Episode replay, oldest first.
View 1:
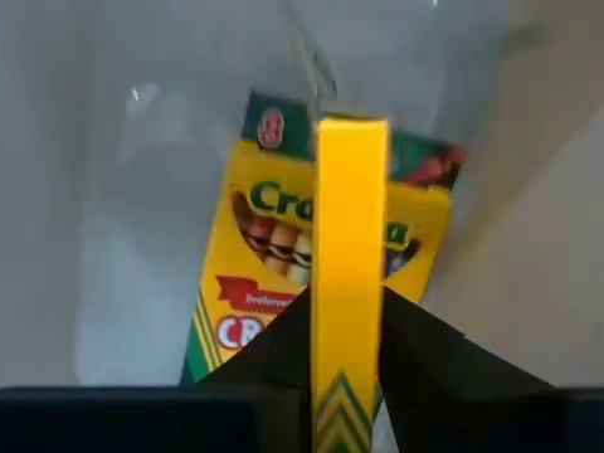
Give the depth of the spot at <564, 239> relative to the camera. 13.8 cm
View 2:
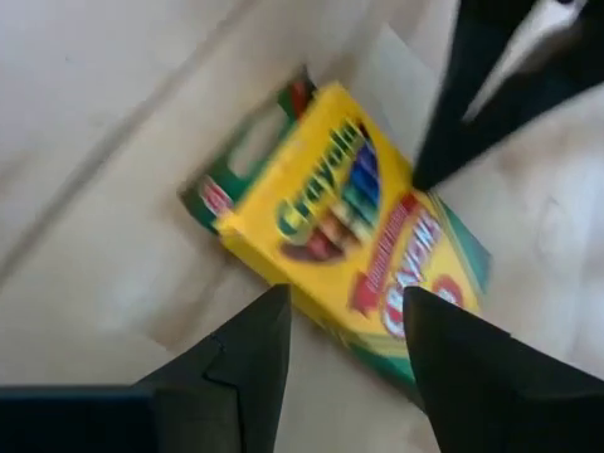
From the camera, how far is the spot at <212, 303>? 11.4 cm
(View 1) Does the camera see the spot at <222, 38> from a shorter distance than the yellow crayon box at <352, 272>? no
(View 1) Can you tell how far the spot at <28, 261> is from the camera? 11.6 cm
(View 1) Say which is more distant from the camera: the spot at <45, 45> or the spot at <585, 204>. the spot at <585, 204>
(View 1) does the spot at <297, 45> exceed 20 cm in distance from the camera no
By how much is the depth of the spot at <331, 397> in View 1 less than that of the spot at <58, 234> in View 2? 2.9 cm
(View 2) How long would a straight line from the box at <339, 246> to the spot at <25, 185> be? 8.4 cm
